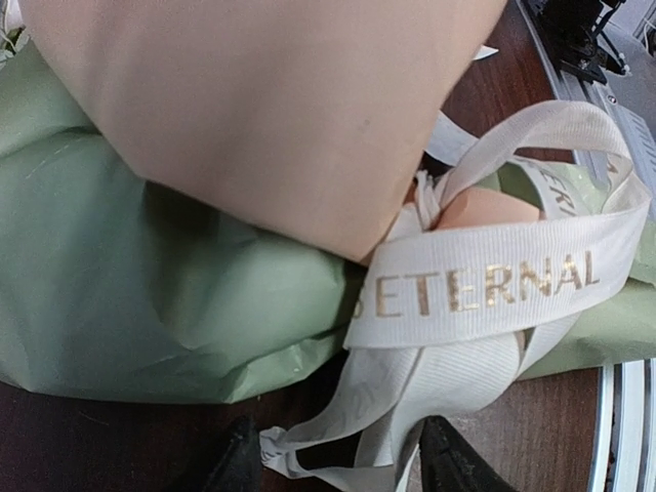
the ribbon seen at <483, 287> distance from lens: 74 mm
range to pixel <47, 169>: 91 mm
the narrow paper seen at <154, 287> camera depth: 79 mm
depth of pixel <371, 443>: 92 mm
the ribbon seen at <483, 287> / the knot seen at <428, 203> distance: 36 mm
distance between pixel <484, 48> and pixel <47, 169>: 328 mm
